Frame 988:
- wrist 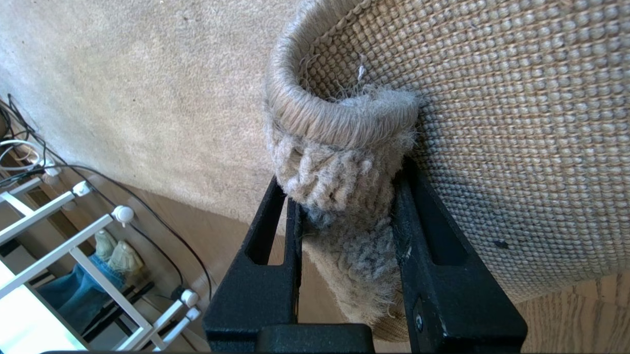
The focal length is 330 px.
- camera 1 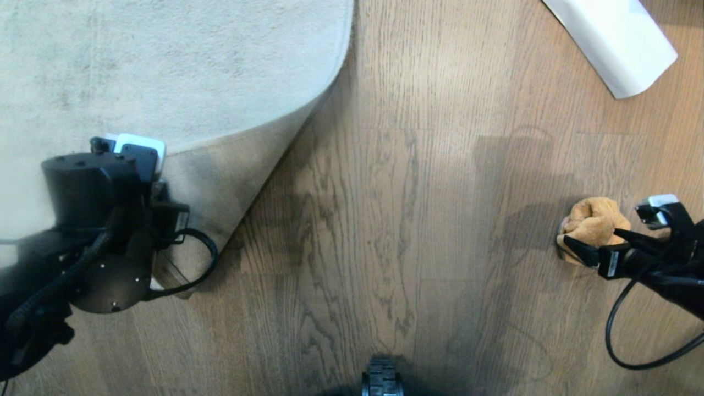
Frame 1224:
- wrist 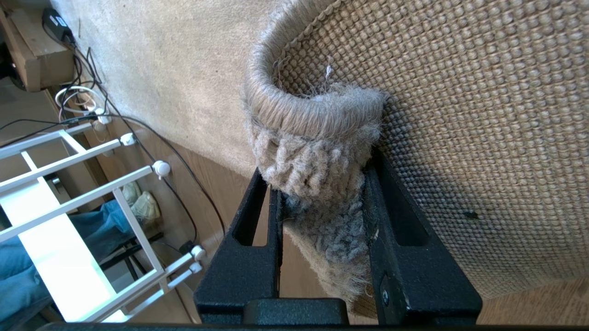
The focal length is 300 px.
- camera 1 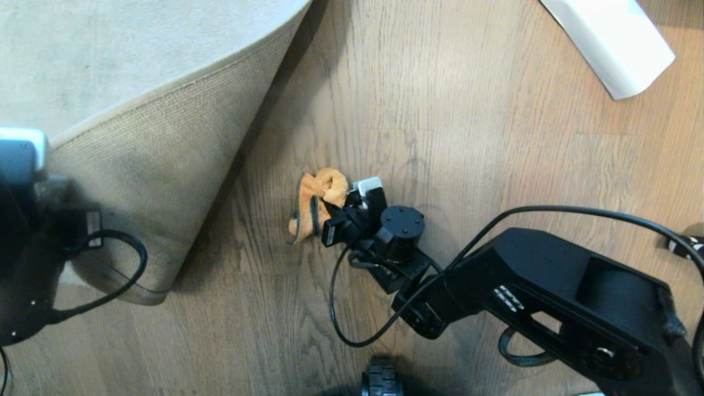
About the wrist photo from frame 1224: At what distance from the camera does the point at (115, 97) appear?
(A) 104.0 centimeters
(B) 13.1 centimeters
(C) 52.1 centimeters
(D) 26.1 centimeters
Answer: (A) 104.0 centimeters
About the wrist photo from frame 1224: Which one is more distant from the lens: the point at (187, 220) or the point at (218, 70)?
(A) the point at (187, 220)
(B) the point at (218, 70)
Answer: (A) the point at (187, 220)
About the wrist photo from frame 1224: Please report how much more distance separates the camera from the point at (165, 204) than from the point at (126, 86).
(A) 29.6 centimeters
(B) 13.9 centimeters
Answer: (A) 29.6 centimeters
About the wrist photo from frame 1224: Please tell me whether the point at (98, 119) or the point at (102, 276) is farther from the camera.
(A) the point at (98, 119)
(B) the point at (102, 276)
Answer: (A) the point at (98, 119)
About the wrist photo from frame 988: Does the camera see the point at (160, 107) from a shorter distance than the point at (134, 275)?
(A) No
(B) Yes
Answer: (B) Yes
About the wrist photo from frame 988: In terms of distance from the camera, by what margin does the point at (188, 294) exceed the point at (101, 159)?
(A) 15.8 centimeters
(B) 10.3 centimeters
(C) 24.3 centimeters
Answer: (C) 24.3 centimeters
